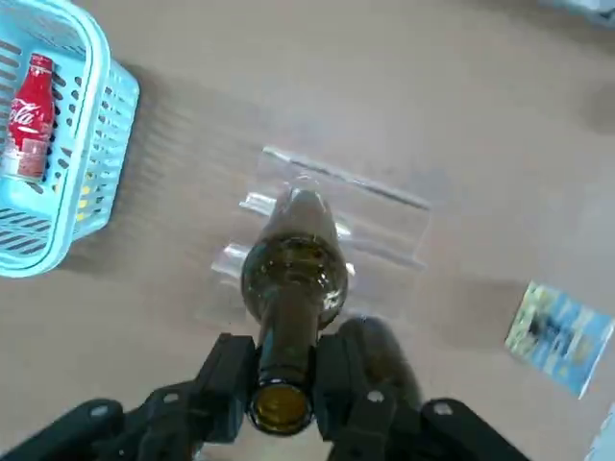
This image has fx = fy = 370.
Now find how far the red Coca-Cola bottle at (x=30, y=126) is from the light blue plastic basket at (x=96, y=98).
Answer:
8.3 in
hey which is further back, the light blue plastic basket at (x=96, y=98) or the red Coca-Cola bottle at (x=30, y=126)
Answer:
the red Coca-Cola bottle
